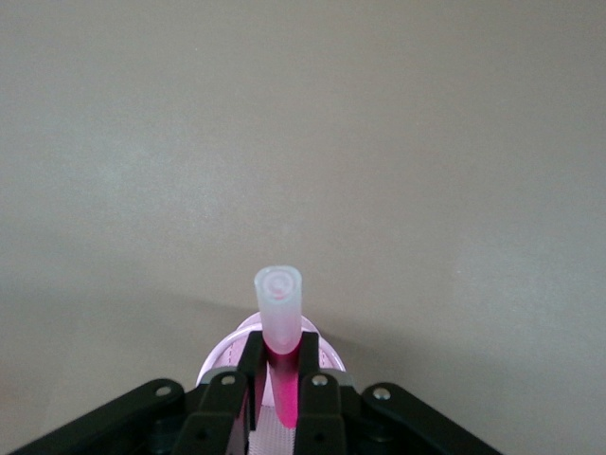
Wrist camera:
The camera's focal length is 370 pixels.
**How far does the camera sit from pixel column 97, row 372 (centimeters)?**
About 29.6 centimeters.

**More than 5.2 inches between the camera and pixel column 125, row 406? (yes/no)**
No.

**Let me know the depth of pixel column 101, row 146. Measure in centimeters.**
About 31.5 centimeters.

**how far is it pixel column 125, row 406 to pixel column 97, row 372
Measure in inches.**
About 9.2 inches.

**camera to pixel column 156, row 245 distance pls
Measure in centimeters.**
About 30.8 centimeters.

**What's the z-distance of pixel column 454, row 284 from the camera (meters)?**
About 0.317 meters.

